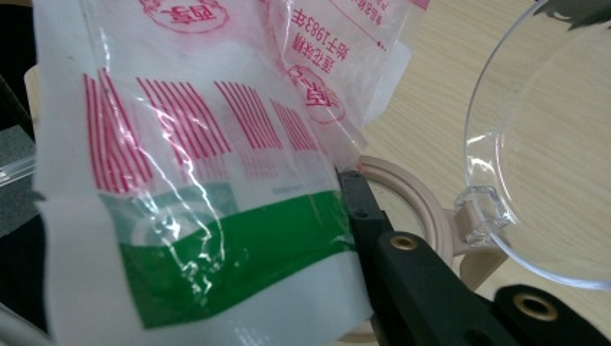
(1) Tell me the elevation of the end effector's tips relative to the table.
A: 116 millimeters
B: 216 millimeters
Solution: A
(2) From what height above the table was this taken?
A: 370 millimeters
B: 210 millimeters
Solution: B
